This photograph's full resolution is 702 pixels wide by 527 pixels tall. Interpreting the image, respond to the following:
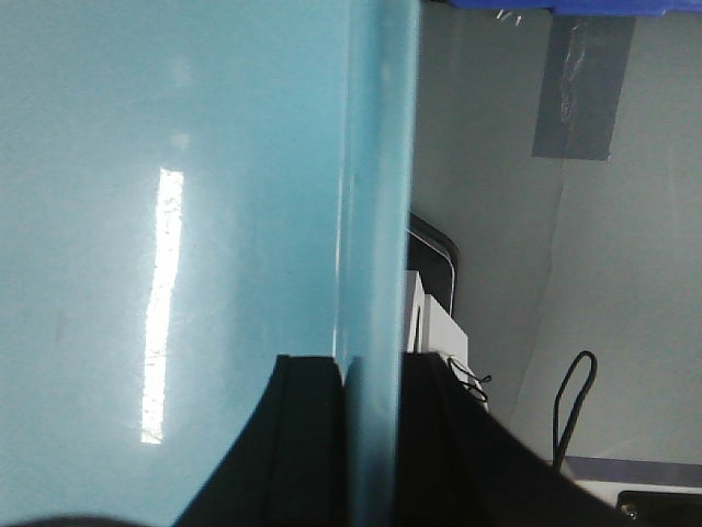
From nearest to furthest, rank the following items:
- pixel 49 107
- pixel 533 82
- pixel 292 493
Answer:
pixel 292 493 < pixel 49 107 < pixel 533 82

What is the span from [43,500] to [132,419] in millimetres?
45

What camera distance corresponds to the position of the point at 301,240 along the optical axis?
0.611 ft

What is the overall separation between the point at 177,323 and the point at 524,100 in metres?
0.90

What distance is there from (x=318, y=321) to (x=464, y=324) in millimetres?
1114

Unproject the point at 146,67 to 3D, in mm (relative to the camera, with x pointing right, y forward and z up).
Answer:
(-63, 167, 54)

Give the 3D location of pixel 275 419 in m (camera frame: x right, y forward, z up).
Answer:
(-0.013, 0.090, -0.029)

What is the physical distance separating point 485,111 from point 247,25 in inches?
34.15

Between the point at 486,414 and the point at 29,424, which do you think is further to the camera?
the point at 29,424

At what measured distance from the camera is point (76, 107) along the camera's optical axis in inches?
6.62

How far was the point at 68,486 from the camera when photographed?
0.633 feet

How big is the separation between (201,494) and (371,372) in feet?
0.11

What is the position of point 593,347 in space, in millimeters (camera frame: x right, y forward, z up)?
(478, 1072, -203)

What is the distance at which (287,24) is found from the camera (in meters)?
0.17

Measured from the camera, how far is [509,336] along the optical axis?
3.711 feet

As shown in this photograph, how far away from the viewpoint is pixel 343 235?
0.19 metres

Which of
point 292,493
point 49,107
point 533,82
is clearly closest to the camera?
point 292,493

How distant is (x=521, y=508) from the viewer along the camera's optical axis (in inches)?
2.58

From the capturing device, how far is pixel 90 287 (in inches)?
6.94

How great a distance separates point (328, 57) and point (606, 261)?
2.997 feet

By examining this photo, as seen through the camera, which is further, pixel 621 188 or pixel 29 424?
pixel 621 188

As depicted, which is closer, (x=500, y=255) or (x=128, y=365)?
(x=128, y=365)

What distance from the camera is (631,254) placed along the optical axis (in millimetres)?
997
